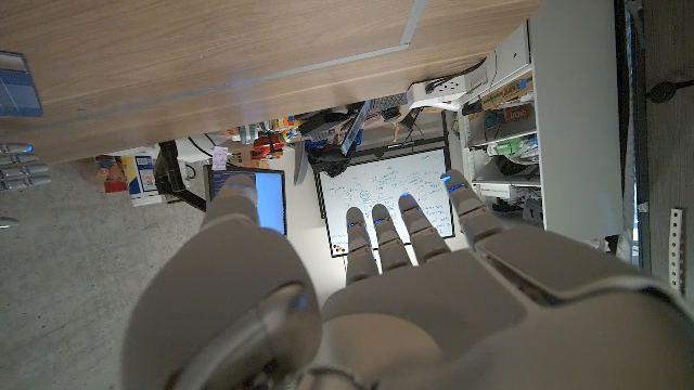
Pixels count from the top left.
From this vantage point, how far off is pixel (388, 147)? 2.17 meters.
Tell me which of pixel (312, 246) and pixel (385, 119) sits nearer to the lens. Pixel (385, 119).
is the camera less than 0.45 meters away from pixel (401, 103)
Reply YES or NO. NO.
Could you estimate how far pixel (306, 184) is from the camera? 2.43 meters.
Along the viewing direction, how far away is pixel (440, 134)? 2.20 meters.
How far back from the lens is pixel (369, 195)? 2.23 meters.
